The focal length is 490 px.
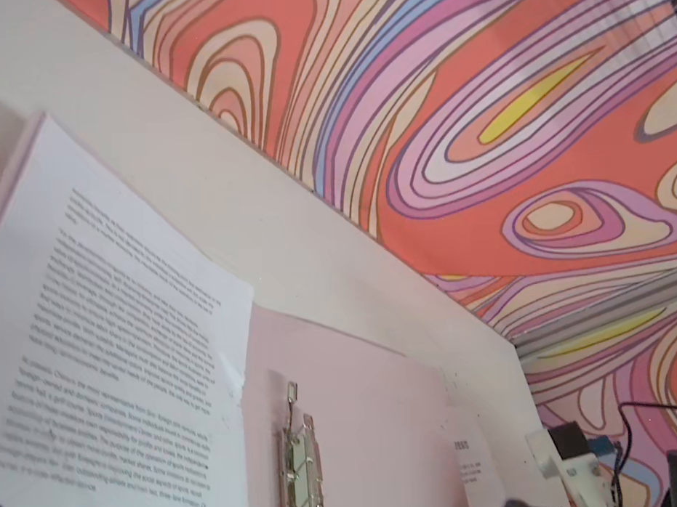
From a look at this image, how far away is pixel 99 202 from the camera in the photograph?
0.348 m

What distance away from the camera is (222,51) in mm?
524

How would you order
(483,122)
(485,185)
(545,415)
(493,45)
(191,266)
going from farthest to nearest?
1. (545,415)
2. (485,185)
3. (483,122)
4. (493,45)
5. (191,266)

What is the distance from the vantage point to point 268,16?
508 mm

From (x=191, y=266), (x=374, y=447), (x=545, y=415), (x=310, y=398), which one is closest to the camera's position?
(x=191, y=266)

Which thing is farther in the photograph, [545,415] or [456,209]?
[545,415]

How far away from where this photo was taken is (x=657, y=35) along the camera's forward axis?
0.603 meters

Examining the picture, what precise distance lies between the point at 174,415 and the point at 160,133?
10.02 inches

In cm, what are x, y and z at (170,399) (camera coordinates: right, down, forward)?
(-11.7, 9.4, 32.1)

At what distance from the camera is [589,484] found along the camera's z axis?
466 mm

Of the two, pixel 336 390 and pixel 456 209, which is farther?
pixel 456 209

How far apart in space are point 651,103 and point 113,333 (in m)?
0.663

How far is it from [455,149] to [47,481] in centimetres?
58.1

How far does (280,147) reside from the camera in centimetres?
62.1

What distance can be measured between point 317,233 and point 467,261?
331 millimetres

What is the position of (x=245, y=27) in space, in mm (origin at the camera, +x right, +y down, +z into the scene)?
(-102, -225, 511)

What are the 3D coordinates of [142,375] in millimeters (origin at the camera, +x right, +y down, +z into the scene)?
(-133, 77, 311)

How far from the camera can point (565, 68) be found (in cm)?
61.7

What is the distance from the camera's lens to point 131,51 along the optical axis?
19.94 inches

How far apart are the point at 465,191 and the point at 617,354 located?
1.373ft

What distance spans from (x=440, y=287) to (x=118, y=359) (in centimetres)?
64.6

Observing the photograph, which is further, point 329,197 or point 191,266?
point 329,197

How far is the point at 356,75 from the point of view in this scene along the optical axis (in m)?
0.574
